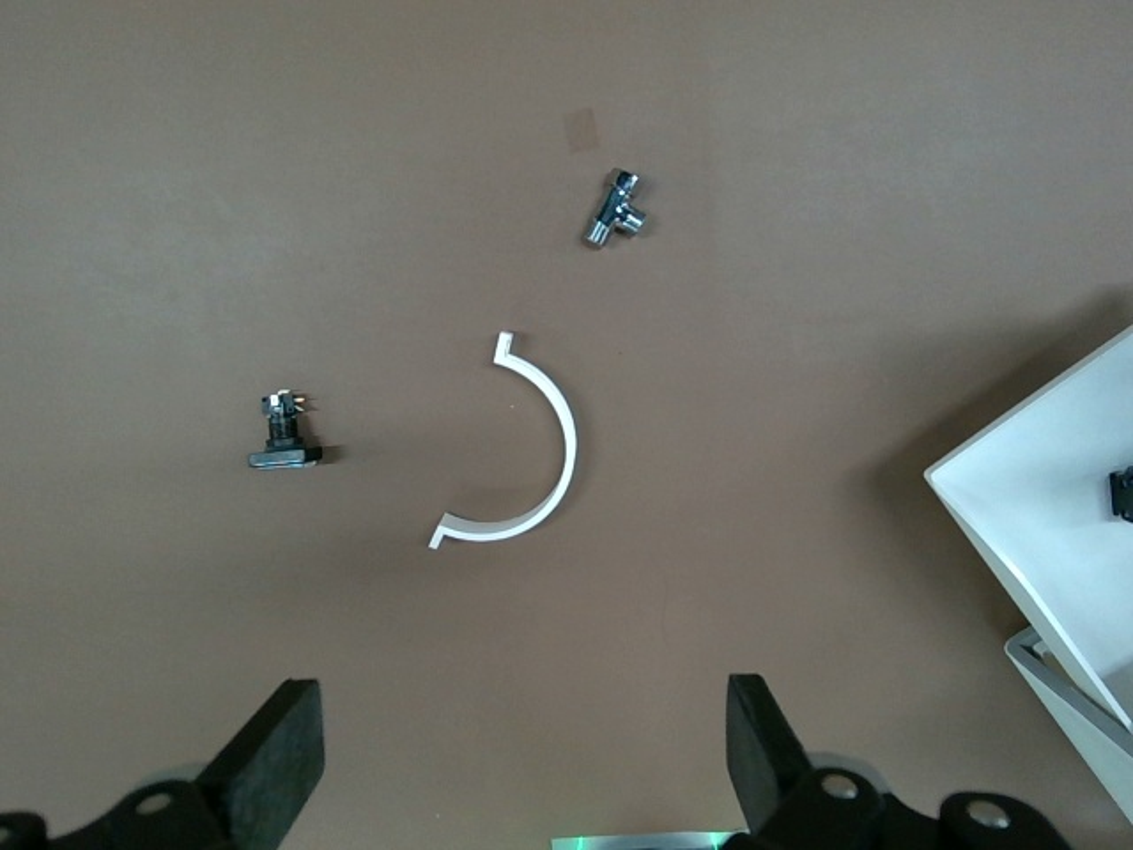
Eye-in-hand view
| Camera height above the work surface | 57 centimetres |
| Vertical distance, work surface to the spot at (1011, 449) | 7 centimetres |
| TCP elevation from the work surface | 42 centimetres |
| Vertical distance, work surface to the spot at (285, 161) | 0 centimetres |
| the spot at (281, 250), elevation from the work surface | 0 centimetres |
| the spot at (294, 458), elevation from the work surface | 2 centimetres |
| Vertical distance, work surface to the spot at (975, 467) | 7 centimetres |
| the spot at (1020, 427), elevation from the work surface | 7 centimetres |
